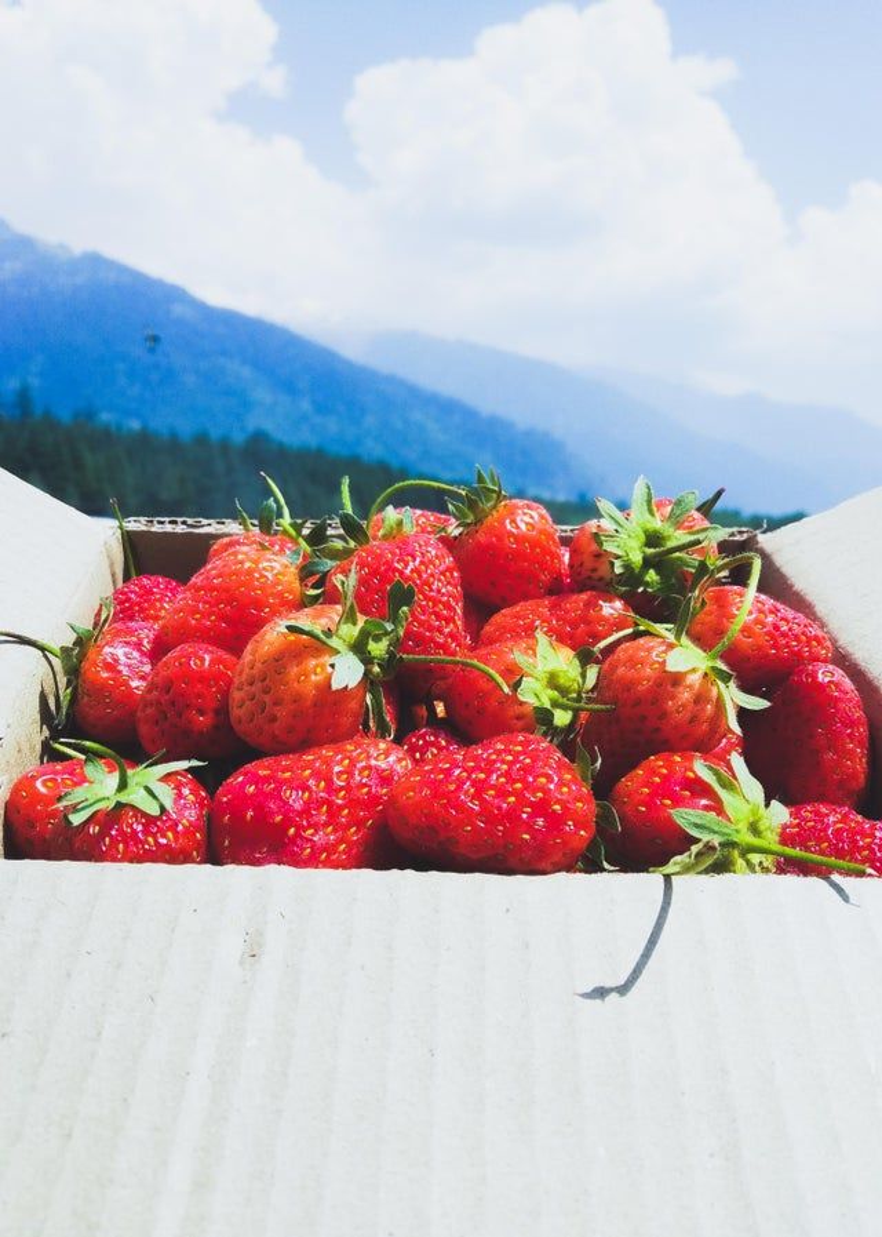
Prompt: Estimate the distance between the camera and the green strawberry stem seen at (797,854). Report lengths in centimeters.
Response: Seen from the camera, the green strawberry stem seen at (797,854) lies at a depth of 30.5 cm.

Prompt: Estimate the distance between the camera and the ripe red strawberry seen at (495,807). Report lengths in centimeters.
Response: Seen from the camera, the ripe red strawberry seen at (495,807) lies at a depth of 32.7 cm.

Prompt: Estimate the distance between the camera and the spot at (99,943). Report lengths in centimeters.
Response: Seen from the camera, the spot at (99,943) lies at a depth of 28.7 cm.

